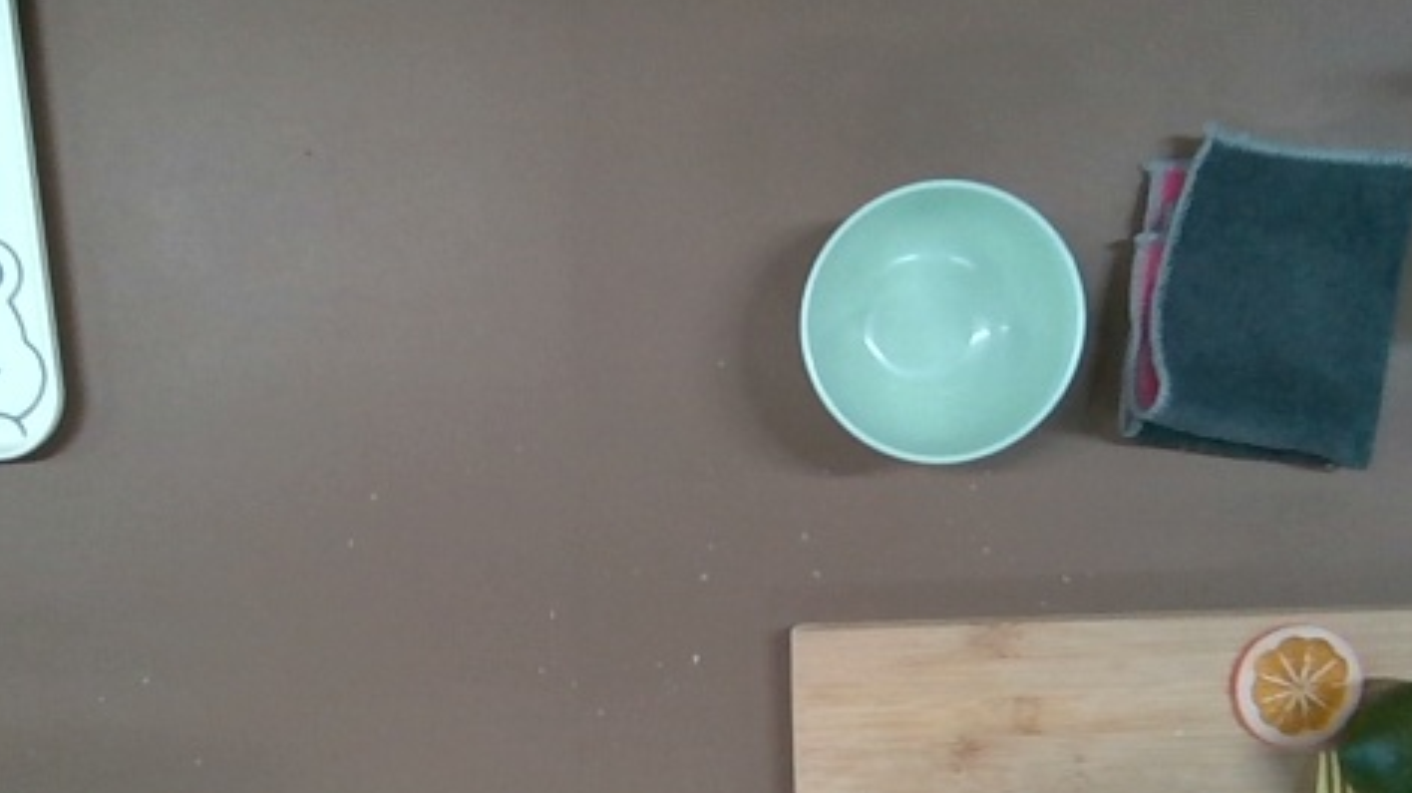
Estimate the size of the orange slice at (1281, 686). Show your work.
Physical size ≈ 5.7 cm
Edge pixels: (1234, 686), (1359, 686)
Size in pixels = 1359 - 1234 = 125 px
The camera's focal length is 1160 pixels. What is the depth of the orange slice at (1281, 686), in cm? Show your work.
Depth = focal length × physical size / size in pixels = 1160 × 5.7 / 125 = 52.9 cm
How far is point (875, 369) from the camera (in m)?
0.541
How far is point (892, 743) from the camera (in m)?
0.559
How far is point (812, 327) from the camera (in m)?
0.511
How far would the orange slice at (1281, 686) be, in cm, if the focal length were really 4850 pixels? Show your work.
Depth = focal length × physical size / size in pixels = 4850 × 5.7 / 125 = 221.2 cm
